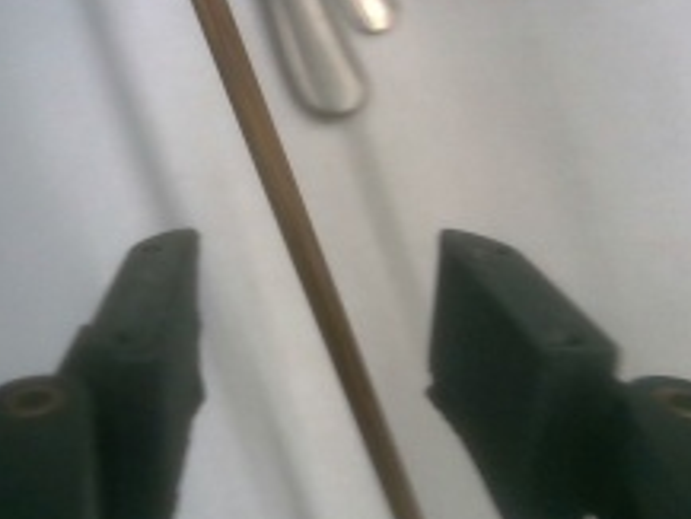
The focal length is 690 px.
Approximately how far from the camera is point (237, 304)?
17.6cm

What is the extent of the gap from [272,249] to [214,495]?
0.207 feet

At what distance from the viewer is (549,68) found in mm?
197

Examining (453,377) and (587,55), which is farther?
(587,55)

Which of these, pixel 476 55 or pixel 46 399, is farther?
pixel 476 55

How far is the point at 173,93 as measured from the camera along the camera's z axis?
6.97 inches

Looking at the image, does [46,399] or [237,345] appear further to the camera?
[237,345]

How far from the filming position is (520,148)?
193 mm

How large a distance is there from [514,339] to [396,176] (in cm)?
11.2

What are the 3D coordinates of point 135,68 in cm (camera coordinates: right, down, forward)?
(-5.5, -5.0, 17.6)

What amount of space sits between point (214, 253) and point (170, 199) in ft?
0.060

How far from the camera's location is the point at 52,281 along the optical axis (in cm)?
16.8

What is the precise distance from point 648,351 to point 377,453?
77 mm

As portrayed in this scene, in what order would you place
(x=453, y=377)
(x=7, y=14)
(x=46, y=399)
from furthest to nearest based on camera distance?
(x=7, y=14), (x=453, y=377), (x=46, y=399)

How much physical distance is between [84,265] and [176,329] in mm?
99

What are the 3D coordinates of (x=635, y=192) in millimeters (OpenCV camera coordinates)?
(77, -18, 198)

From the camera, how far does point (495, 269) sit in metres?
0.090

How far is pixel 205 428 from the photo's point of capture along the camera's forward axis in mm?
172

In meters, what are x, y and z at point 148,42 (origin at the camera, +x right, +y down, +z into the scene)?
(-0.052, -0.058, 0.177)

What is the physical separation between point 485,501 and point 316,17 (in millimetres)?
134

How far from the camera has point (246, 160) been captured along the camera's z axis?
17.9 centimetres

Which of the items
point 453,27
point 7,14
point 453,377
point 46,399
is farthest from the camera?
point 453,27

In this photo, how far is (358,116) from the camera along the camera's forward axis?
186 millimetres
